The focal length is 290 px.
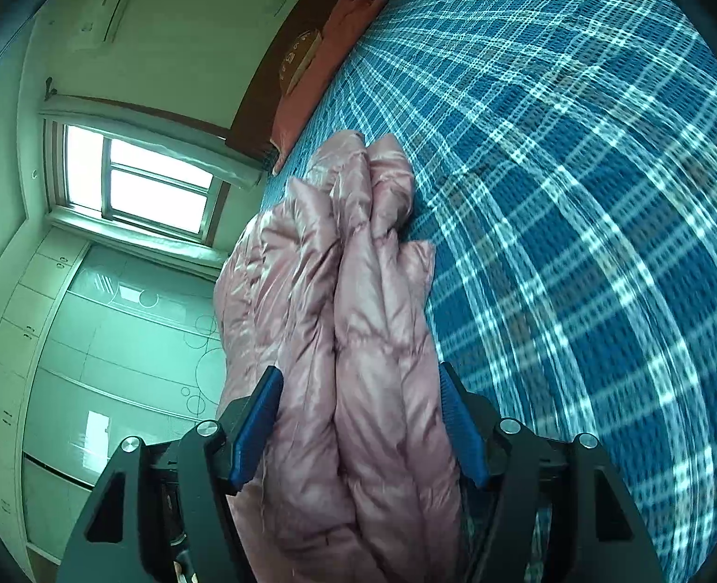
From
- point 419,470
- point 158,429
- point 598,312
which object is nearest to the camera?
point 598,312

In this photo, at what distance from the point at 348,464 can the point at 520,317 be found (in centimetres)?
8.9

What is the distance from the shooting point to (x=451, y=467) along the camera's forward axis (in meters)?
0.092

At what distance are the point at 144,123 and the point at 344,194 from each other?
6.427 feet

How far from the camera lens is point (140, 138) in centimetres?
119.4

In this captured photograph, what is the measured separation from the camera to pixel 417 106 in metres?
0.232

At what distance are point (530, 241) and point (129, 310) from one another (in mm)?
2785

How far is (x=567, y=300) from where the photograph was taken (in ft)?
0.280

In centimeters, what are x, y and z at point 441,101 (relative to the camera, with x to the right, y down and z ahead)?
(7.0, -16.0, 19.7)

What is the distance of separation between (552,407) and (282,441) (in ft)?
0.335

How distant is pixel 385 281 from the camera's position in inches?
5.30

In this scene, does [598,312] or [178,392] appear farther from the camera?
[178,392]

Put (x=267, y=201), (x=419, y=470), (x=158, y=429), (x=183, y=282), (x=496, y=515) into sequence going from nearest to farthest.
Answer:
(x=496, y=515)
(x=419, y=470)
(x=267, y=201)
(x=158, y=429)
(x=183, y=282)

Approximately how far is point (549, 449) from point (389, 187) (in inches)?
6.13

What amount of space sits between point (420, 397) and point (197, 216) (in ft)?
8.295

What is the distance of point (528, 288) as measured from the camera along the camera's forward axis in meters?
0.103

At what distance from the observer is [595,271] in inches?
3.01

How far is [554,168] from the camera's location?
0.100 meters

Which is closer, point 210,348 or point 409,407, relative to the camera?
point 409,407

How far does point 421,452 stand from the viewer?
9.5 centimetres

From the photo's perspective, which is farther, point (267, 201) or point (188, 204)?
point (188, 204)

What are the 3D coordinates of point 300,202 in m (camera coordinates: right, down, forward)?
(-0.033, -0.052, 0.161)

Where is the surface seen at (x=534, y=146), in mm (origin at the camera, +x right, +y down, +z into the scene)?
(88, -73, 111)
